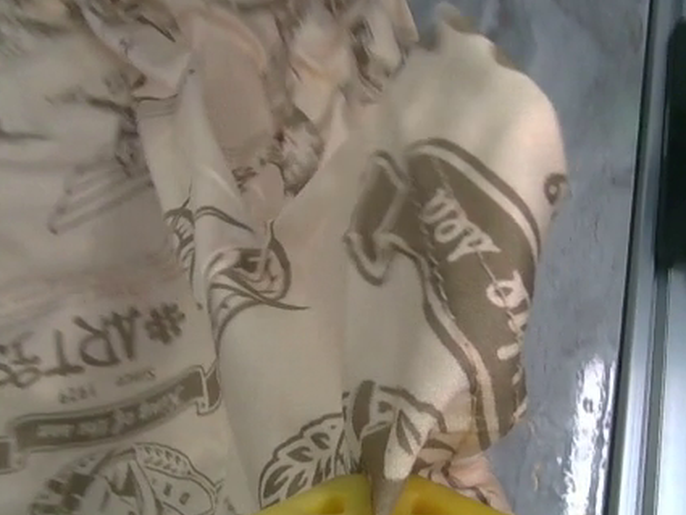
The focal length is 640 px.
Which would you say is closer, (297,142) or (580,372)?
(580,372)

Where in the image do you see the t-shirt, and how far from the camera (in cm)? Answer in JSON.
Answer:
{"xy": [84, 293], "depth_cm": 34.5}

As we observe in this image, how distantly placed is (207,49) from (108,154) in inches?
3.65

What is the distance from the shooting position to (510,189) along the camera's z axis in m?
0.09

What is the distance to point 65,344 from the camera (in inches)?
12.91

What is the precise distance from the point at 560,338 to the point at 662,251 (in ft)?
0.27

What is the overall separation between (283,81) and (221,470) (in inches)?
9.19

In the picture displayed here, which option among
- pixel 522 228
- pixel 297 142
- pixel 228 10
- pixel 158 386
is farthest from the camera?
pixel 228 10

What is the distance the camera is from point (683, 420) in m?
0.32

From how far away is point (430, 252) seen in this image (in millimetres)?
89

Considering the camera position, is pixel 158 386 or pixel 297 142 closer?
pixel 158 386

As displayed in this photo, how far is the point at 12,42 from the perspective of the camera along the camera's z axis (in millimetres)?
437

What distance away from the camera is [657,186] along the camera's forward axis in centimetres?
38.5

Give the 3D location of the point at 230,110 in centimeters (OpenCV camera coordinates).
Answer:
(-6.9, -9.0, 39.3)

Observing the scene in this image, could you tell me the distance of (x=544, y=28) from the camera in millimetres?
445

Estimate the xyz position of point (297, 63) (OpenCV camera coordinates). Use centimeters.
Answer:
(-2.8, -12.0, 39.6)

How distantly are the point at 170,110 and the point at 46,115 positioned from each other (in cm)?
9.4

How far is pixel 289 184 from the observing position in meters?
0.37
